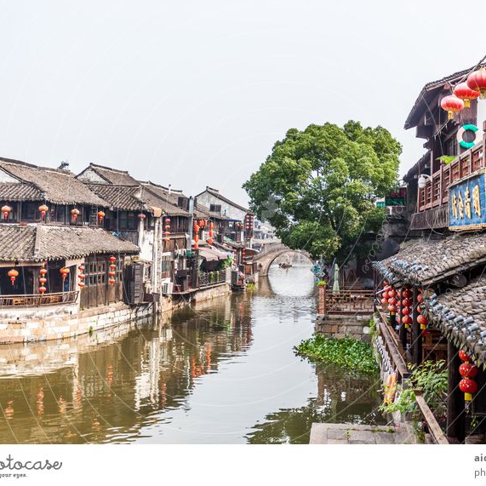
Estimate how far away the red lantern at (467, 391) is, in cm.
655.1
